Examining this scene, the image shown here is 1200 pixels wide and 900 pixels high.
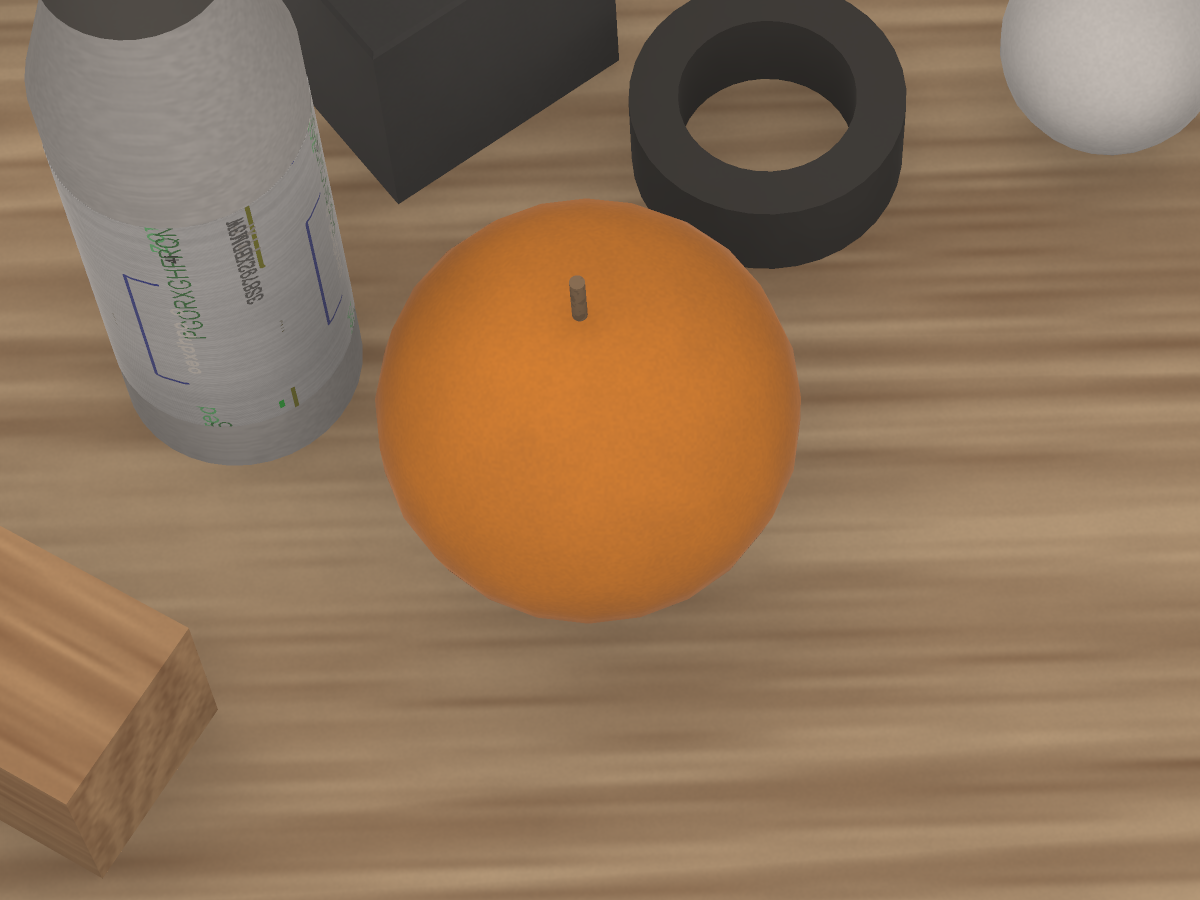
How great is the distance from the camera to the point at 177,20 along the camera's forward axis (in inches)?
19.29

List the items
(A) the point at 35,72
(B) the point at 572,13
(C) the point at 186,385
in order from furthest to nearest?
(B) the point at 572,13 > (C) the point at 186,385 > (A) the point at 35,72

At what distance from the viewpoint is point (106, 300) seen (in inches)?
22.02

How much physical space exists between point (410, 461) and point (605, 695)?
0.194 feet

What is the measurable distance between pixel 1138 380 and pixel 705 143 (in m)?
0.091

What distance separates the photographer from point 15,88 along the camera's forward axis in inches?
25.04

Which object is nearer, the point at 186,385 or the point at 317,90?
the point at 186,385

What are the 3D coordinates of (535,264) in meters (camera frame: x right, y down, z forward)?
(-0.010, -0.030, 0.541)

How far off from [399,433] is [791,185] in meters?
0.094

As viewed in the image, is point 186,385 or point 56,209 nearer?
point 186,385

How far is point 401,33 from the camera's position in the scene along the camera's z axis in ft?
1.901

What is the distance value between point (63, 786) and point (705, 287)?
0.423 feet

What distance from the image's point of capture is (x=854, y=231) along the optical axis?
2.003ft

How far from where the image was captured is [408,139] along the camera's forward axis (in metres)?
0.605

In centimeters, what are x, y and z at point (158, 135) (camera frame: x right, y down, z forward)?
(-6.6, -4.7, 50.7)

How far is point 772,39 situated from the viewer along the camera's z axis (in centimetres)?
61.9

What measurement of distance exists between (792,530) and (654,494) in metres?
0.061

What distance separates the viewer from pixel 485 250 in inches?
21.54

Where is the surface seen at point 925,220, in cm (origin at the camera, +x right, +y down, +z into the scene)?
(5.9, -4.2, 61.5)

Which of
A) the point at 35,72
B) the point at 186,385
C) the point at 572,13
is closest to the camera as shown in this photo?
the point at 35,72

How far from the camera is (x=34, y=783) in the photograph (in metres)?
0.535

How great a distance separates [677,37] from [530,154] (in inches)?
1.41
